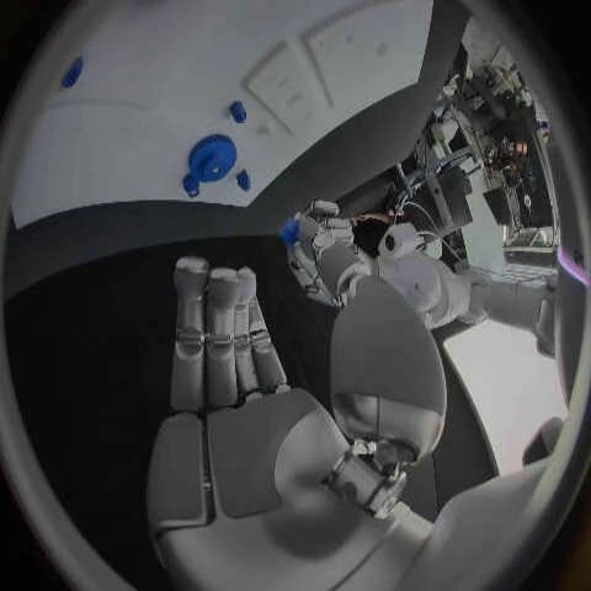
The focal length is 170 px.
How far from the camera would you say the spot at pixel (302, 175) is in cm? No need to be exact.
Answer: roughly 34 cm
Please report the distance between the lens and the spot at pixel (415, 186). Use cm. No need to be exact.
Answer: roughly 96 cm
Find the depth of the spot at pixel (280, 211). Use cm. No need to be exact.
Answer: roughly 48 cm
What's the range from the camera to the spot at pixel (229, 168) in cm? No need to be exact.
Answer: roughly 18 cm
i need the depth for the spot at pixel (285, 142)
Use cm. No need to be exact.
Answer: roughly 21 cm
